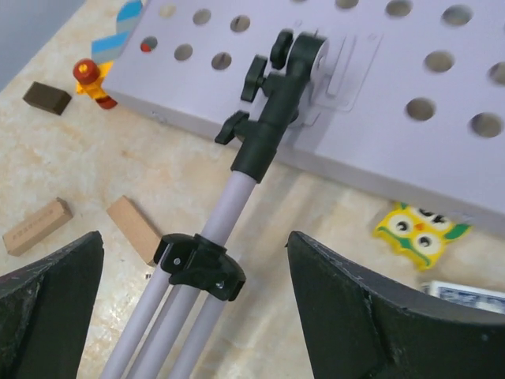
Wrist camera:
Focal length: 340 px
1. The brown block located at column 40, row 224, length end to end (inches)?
Around 3.1 inches long.
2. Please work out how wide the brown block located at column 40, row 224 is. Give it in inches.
About 1.1 inches.
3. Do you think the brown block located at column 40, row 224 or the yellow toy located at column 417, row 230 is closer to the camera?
The yellow toy is nearer.
